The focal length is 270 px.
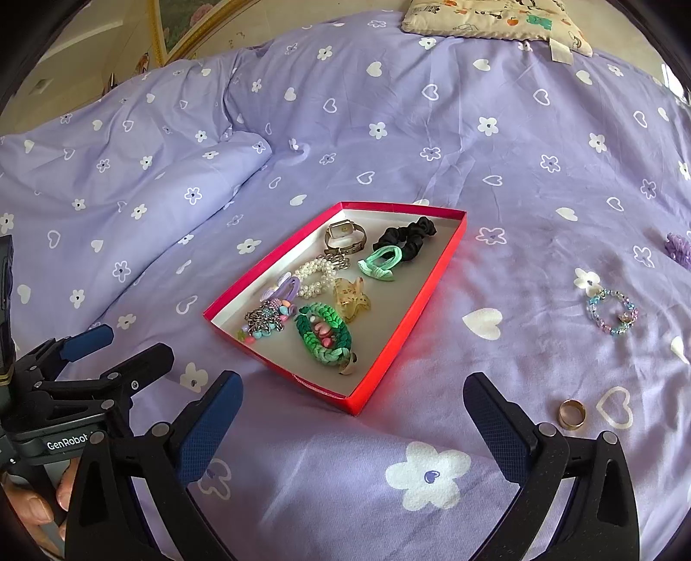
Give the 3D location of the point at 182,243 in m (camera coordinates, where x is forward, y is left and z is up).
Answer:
(0.518, 0.385, 0.124)

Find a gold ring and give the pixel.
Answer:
[571, 414]

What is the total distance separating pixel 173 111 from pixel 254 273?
0.751 meters

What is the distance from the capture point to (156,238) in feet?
1.537

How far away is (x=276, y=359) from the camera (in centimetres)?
23.8

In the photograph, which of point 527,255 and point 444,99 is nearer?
point 527,255

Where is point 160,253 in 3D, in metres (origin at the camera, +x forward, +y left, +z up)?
(0.489, 0.430, 0.099)

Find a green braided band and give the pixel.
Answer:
(324, 337)

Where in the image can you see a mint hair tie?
(380,261)

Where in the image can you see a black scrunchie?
(406, 237)

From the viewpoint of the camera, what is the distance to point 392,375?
0.629ft

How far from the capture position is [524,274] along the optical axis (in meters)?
0.239

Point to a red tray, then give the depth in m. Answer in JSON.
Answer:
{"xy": [414, 311], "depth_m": 0.215}

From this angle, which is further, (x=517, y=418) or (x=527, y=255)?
(x=527, y=255)

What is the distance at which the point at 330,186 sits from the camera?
512mm

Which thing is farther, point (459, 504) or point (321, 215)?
point (321, 215)

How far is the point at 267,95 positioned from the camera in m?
0.559

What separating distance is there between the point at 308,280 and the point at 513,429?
28.2 cm

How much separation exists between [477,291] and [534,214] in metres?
0.188

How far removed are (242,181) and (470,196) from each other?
1.879 ft

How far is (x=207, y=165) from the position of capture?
54.6 centimetres

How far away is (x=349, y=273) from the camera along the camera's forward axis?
0.312m

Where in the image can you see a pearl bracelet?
(315, 276)
